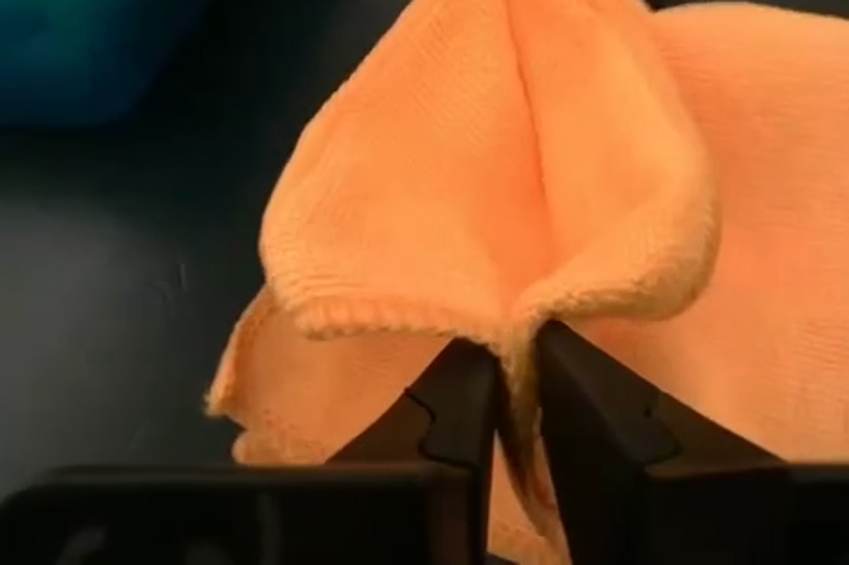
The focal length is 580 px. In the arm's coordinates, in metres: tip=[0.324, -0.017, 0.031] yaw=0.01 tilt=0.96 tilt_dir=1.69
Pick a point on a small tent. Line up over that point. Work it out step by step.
Small tent: pixel (494, 153)
Going straight down, the gripper lands at: (531, 417)
Offset right in the picture ≈ -0.002 m
Offset up in the picture ≈ 0.044 m
Picture right, in the arm's axes = (cos(yaw), sin(yaw)) = (cos(0.01), sin(0.01)) = (1.000, 0.010)
Picture up, in the arm's axes = (-sin(yaw), cos(yaw)) = (-0.010, 1.000)
Move = offset right × picture right + offset up × picture up = -0.002 × (1.000, 0.010) + 0.044 × (-0.010, 1.000) = (-0.002, 0.044) m
Target = tip + move = (0.324, -0.017) + (-0.002, 0.044) = (0.322, 0.027) m
Distance to move = √((-0.002)² + 0.044²) = 0.044 m
Lined up before the move (within 0.02 m)? 0.044 ≥ 0.02, so no
